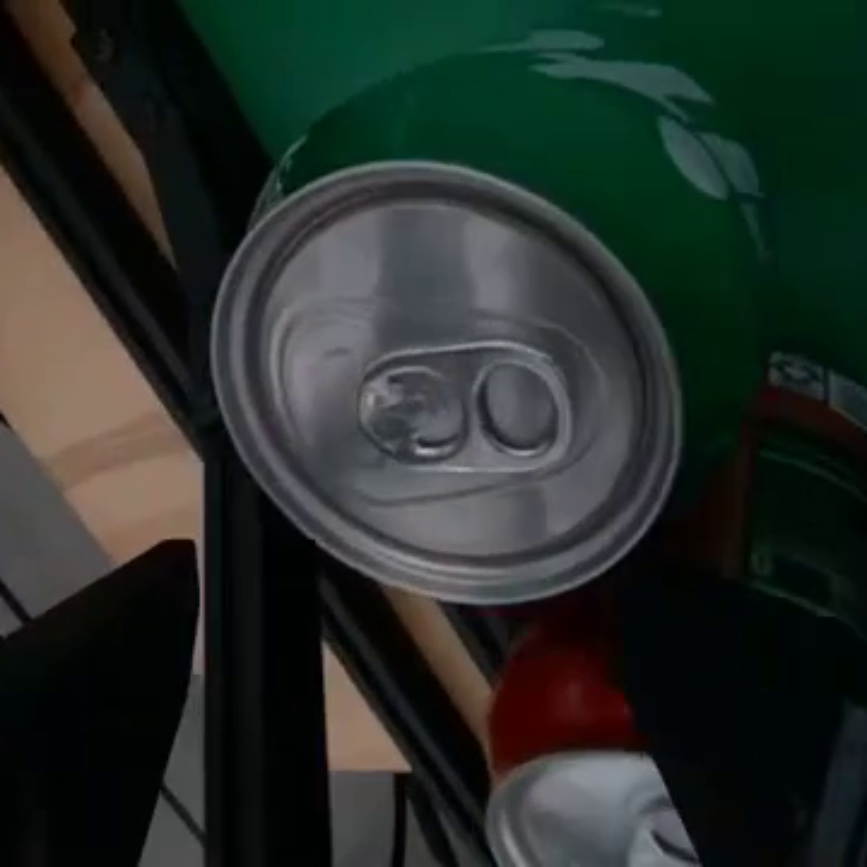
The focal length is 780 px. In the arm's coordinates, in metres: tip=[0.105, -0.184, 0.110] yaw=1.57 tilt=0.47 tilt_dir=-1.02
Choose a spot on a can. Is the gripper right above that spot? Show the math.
Can: at (446, 381)
Spot straight below the gripper: (544, 282)
Gap right in the image ≈ 0.006 m (measured parallel to the ground, though from here the point appears left of the landing spot)
Gap up in the image ≈ 0.035 m (measured parallel to the ground, though from here the point appears below the landing spot)
Image right, in the arm's axes = (cos(yaw), sin(yaw)) = (cos(1.57), sin(1.57)) = (0.001, 1.000)
Image up, in the arm's axes = (-sin(yaw), cos(yaw)) = (-1.000, 0.001)
Move = gap right × image right + gap up × image up = 0.006 × (0.001, 1.000) + 0.035 × (-1.000, 0.001) = (-0.035, 0.006) m
New position = tip + move = (0.105, -0.184) + (-0.035, 0.006) = (0.070, -0.178) m
Length of the move = √((-0.035)² + 0.006²) = 0.036 m
Lined up (within 0.02 m)? 0.036 ≥ 0.02, so no
